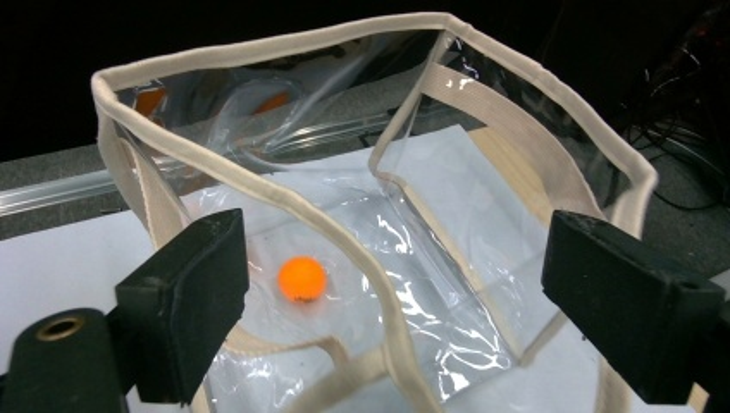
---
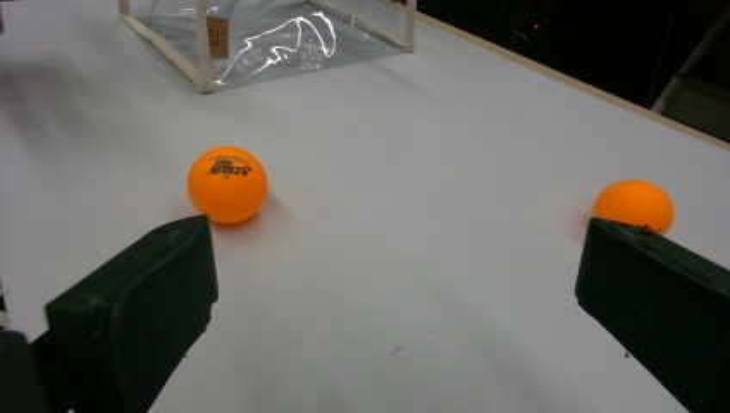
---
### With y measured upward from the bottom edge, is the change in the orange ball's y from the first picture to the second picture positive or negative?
positive

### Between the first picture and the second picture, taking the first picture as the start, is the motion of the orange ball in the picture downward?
no

